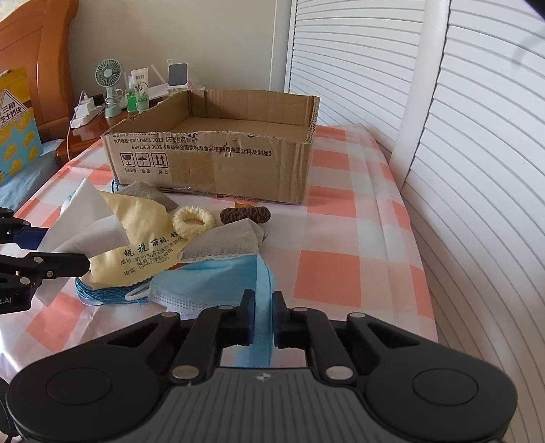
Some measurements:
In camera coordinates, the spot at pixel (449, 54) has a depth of 238 millimetres.
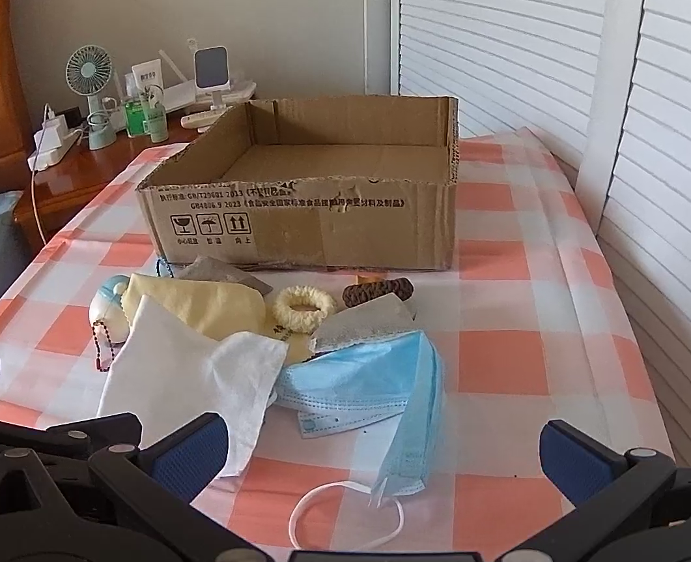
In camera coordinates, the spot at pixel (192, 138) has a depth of 843 millimetres.
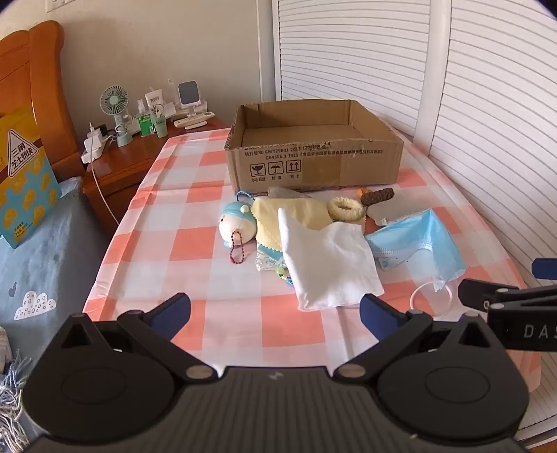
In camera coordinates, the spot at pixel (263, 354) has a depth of 207 millimetres.
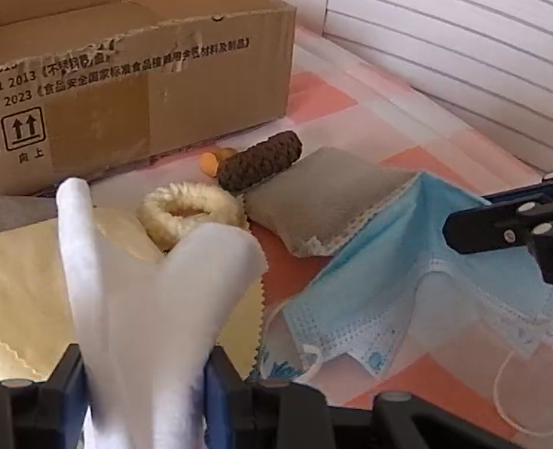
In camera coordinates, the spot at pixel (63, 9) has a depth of 451 millimetres.
